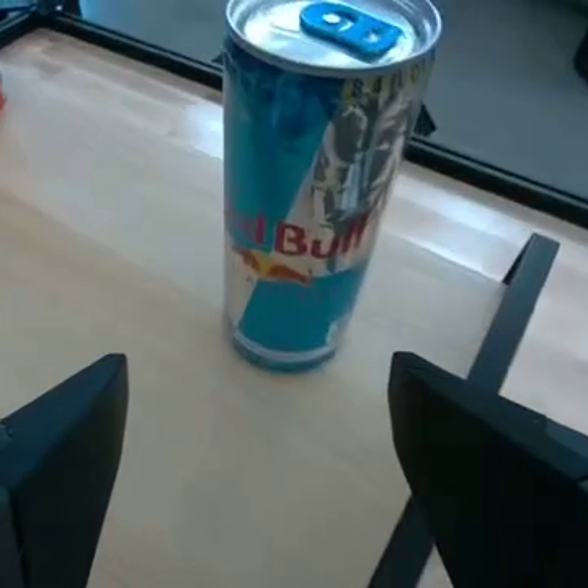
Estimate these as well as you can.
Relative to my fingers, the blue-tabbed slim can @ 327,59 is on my right.
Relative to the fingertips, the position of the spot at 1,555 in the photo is lower.
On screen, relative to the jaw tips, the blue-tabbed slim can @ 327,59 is higher.
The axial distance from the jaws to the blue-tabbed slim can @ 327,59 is 3.5 cm.
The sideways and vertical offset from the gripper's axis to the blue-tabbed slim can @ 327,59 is 1.4 cm to the right and 6.3 cm up.
